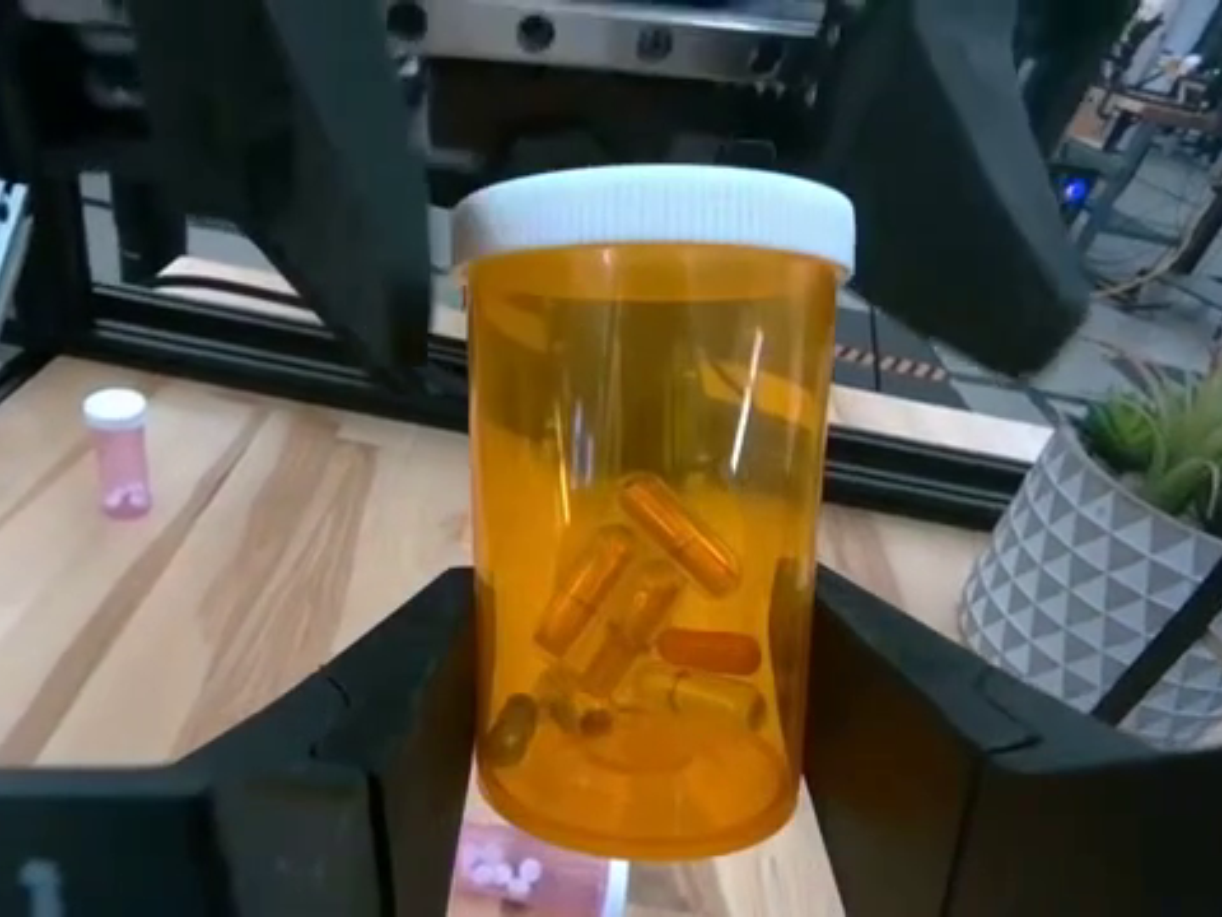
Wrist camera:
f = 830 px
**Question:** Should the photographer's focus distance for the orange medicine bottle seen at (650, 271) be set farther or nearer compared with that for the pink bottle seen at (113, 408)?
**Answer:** nearer

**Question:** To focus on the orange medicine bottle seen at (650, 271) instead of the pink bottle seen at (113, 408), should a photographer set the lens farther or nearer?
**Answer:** nearer

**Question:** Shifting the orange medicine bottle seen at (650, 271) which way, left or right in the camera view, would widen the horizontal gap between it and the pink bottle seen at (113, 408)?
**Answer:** right

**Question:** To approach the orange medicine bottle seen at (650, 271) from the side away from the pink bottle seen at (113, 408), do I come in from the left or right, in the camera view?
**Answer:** right

